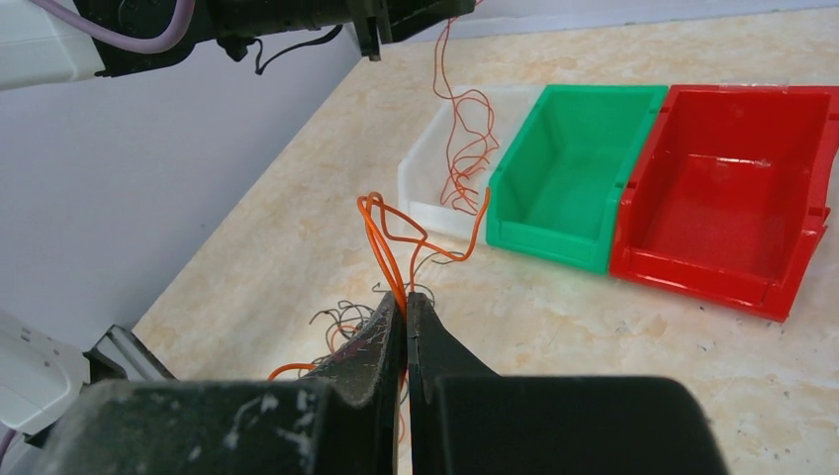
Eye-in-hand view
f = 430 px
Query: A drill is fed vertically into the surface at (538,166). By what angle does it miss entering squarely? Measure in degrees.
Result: About 87 deg.
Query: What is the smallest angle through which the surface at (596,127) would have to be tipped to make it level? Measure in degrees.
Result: About 90 deg.
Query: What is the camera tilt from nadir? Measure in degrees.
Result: About 45 deg.
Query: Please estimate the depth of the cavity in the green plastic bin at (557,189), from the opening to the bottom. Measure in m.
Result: About 0.076 m.
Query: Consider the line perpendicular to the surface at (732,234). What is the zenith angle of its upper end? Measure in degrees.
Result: About 1 deg.
